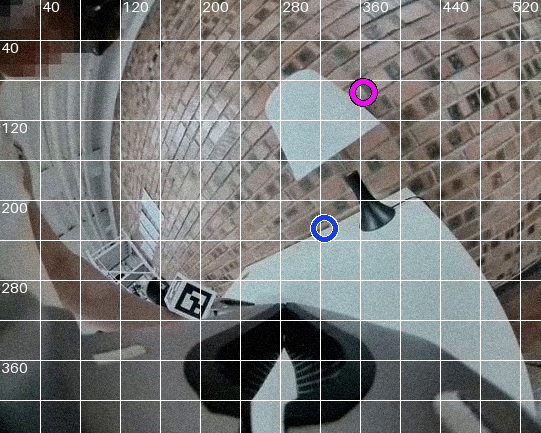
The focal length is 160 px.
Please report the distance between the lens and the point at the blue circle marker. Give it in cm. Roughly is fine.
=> 54
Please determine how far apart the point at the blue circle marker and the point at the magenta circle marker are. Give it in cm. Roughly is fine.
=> 44
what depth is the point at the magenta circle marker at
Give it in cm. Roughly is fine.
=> 31
